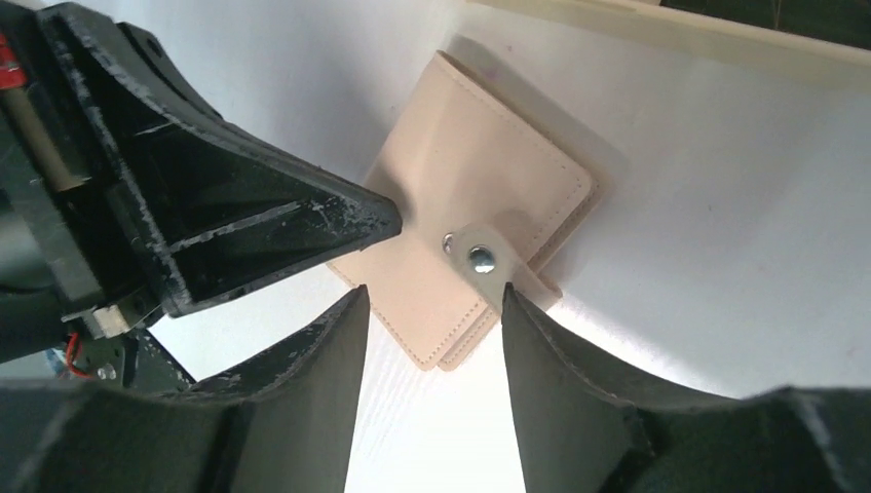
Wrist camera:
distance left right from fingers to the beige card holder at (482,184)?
1.7 centimeters to the right or so.
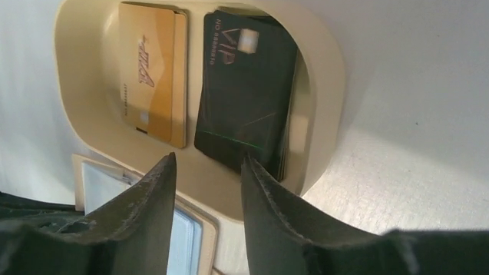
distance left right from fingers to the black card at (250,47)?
2.2 centimeters to the right or so.
